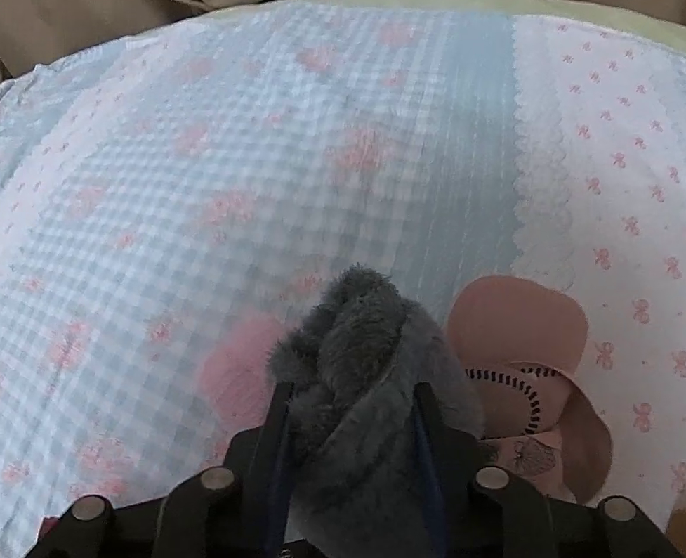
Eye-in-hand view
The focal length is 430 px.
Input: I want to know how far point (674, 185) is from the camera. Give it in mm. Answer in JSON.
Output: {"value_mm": 229}
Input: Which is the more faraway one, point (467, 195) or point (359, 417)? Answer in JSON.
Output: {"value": "point (467, 195)"}
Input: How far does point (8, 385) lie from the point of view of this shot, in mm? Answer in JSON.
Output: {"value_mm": 239}
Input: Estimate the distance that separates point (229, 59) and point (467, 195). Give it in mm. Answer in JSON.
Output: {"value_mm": 328}
